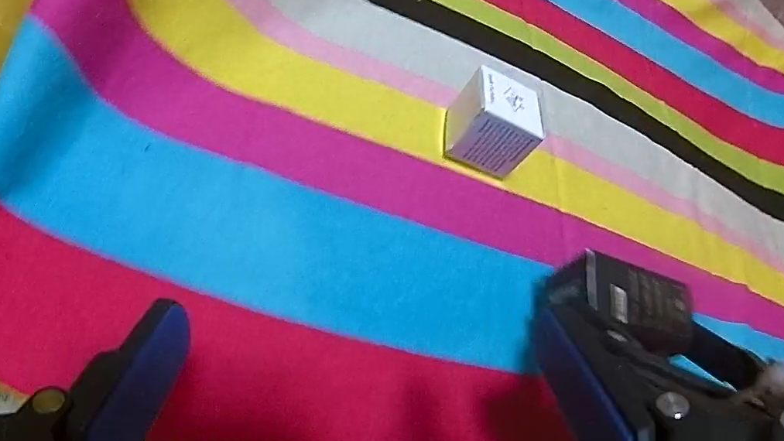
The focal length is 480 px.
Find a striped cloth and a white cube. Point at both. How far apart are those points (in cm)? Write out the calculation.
Striped cloth: at (241, 53), depth ≈ 24.3 cm
White cube: at (495, 127), depth ≈ 23.4 cm
Gap in the image plane ≈ 13.8 cm
Depth gap = 24.3 − 23.4 = 0.9 cm
Distance = √(gap in the image plane² + depth gap²) = √(13.8² + 0.9²) = 13.8 cm
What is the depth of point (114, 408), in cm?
7.1
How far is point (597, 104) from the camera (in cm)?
36.6
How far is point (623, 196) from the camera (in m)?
0.305
